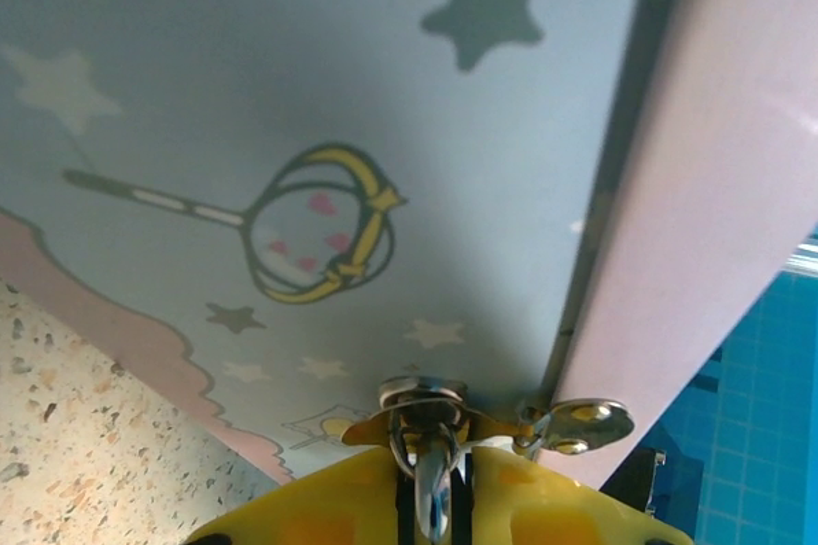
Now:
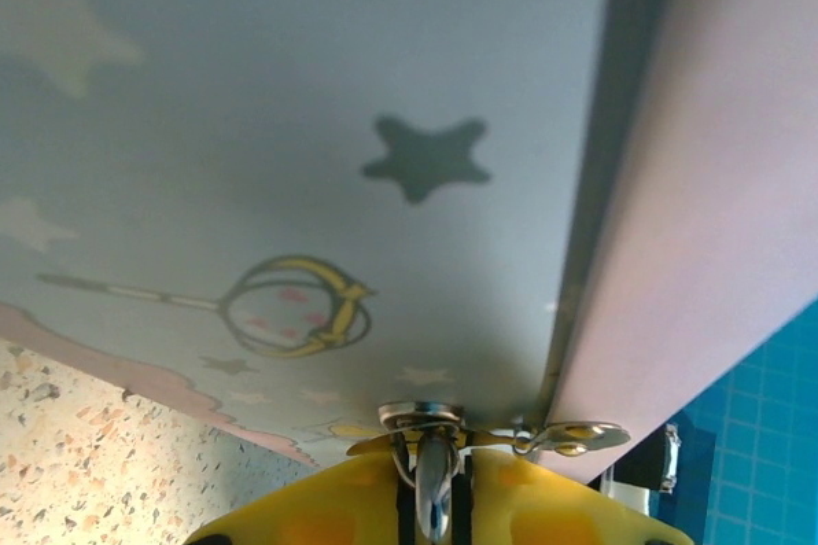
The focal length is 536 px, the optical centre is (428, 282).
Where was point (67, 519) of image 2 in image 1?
out of view
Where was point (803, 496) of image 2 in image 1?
[790, 526]
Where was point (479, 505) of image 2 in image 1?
on the gripper
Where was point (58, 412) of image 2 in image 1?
[26, 490]
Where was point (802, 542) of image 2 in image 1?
out of view
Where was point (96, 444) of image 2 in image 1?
[67, 516]
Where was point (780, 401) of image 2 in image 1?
[767, 429]
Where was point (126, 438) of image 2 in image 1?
[99, 506]
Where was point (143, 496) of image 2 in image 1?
out of view
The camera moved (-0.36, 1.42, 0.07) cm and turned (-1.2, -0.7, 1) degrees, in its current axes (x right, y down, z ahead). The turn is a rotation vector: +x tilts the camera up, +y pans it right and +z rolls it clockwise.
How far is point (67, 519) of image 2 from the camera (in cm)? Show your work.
Match in image 1: out of view, so can't triangulate
Depth ~ 11.5 cm
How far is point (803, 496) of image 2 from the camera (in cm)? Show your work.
Match in image 1: (790, 526)
Lens distortion: small
Without the rotation = (790, 526) rotated by (1.2, 0.7, -1) degrees = (800, 508)
Disparity in y = 508 - 496 = 12 px
Pixels from centre = 508 - 282 = 226 px
Depth = (focal length * move down - pixels from centre * move ahead) / disparity = (536 * 1.42 - 226 * 0.07) / 12 = (761.12 - 15.82) / 12 = 745.3 / 12 = 62.1 cm
